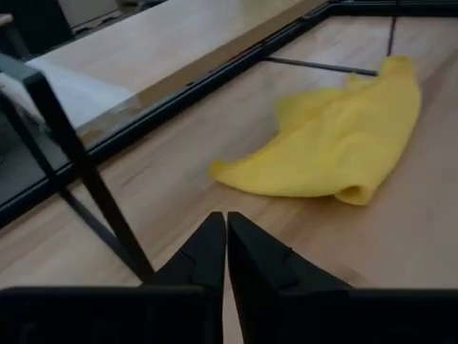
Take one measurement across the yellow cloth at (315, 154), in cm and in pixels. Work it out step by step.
Actual size ≈ 20.5 cm
Opposite edges: (233, 187), (417, 115)
Apparent size = sqrt((417 - 233)^2 + (187 - 115)^2) = 198 px
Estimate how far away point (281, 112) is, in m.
0.358
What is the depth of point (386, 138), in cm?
28.9
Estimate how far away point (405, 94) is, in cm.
32.5
